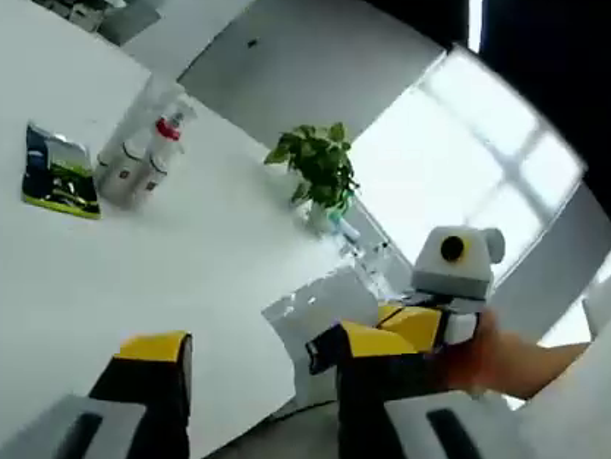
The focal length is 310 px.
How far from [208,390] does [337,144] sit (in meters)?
1.104

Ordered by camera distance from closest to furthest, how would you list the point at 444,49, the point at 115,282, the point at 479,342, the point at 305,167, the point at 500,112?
the point at 479,342
the point at 115,282
the point at 305,167
the point at 500,112
the point at 444,49

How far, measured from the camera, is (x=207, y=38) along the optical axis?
2.468m

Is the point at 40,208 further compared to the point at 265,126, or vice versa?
the point at 265,126

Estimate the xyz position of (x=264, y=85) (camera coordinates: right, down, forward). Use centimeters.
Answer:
(-41.1, -150.9, 299.5)

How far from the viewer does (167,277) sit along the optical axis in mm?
382

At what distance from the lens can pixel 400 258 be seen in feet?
8.075

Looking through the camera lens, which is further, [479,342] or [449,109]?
[449,109]

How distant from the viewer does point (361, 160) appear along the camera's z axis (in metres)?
2.677

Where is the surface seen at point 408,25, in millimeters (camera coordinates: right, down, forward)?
(1122, -2001, 2525)

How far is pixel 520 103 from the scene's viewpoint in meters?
2.123

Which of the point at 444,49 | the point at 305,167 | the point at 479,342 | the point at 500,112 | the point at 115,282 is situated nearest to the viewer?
the point at 479,342

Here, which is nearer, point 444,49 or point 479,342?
point 479,342

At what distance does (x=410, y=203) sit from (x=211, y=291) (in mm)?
2299

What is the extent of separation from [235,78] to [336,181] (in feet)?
8.624

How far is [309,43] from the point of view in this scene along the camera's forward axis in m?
2.864

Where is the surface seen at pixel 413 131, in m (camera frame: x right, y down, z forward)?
(0.975, -0.829, 2.512)

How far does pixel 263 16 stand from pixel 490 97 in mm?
2760

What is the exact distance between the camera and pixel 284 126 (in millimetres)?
2877

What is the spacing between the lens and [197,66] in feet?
10.954

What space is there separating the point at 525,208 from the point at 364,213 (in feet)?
4.645

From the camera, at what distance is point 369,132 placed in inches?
104.99

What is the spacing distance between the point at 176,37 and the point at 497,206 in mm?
3177
